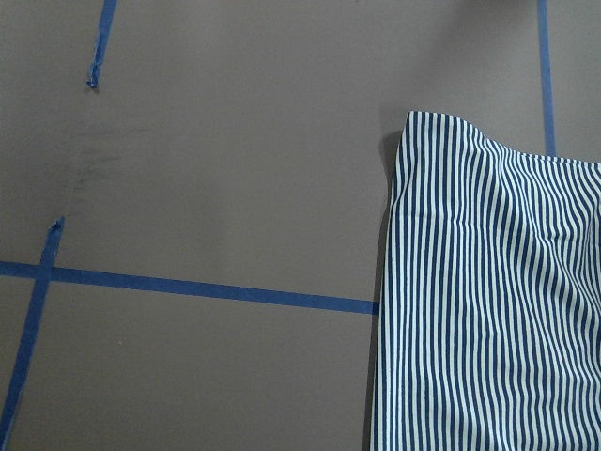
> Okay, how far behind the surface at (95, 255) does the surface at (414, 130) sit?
Relative to the camera, the surface at (414, 130) is deeper than the surface at (95, 255) by 1.9 inches.
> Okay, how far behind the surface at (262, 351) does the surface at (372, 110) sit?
Relative to the camera, the surface at (372, 110) is deeper than the surface at (262, 351) by 2.4 inches.
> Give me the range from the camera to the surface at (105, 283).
The camera is separated from the surface at (105, 283) by 12.3 inches.
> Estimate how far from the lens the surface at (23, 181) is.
By my estimate, the surface at (23, 181) is 12.7 inches from the camera.
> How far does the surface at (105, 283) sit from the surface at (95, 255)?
The distance separating the surface at (95, 255) and the surface at (105, 283) is roughly 0.9 inches.
